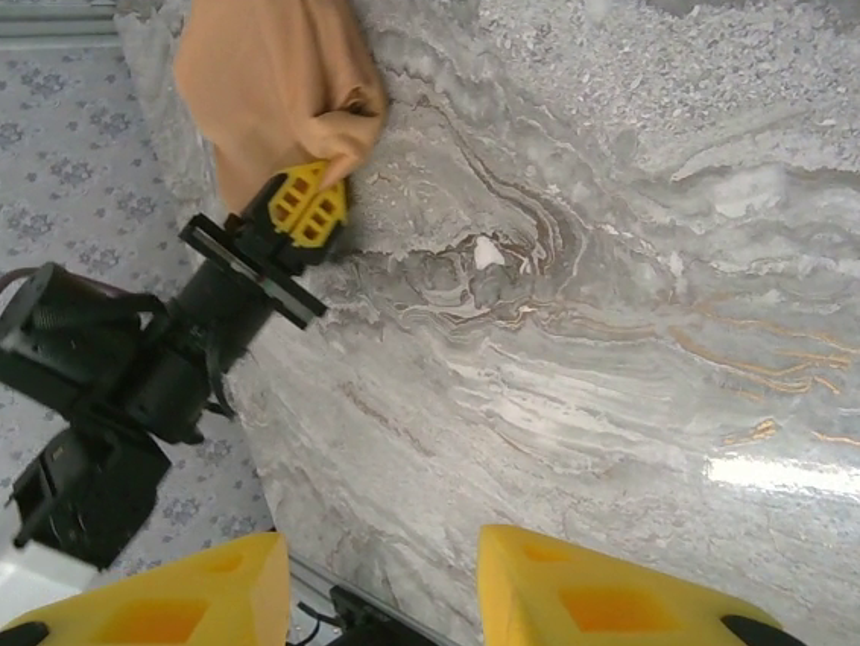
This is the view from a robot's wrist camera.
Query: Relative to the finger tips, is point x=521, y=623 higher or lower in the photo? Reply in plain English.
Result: In the photo, point x=521, y=623 appears lower than the finger tips.
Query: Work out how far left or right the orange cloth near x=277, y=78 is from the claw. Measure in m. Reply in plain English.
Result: Seen from the wrist camera, the orange cloth is offset from the fingertips by 0.059 m left.
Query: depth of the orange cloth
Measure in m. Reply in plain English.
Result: Along the camera's viewing axis, the orange cloth is 0.356 m out.
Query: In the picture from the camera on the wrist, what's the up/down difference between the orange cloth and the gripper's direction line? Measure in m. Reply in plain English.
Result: Seen from the wrist camera, the orange cloth sits off the gripper axis vertically, at 0.058 m up.
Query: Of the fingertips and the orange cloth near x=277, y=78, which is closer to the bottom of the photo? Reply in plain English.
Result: The fingertips are closer to the bottom edge than the orange cloth near x=277, y=78.
